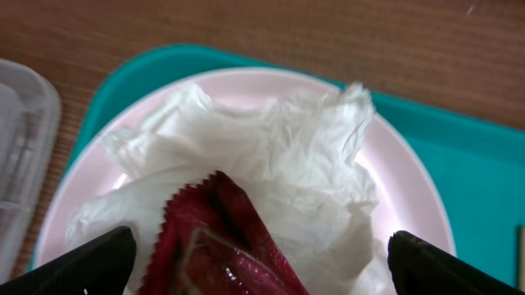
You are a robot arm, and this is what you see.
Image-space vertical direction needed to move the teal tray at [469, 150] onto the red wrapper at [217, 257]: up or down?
down
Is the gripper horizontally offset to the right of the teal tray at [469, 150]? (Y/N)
N
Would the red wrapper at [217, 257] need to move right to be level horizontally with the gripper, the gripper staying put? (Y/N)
Y
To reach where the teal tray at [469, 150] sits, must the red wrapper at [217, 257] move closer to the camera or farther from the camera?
farther
